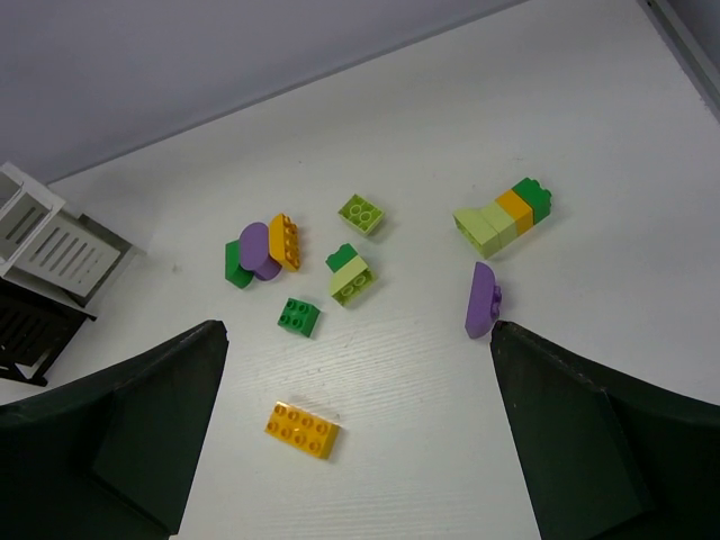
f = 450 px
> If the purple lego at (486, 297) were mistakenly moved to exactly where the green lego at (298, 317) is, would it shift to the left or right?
left
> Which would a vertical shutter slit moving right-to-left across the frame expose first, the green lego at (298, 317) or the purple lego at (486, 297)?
the purple lego
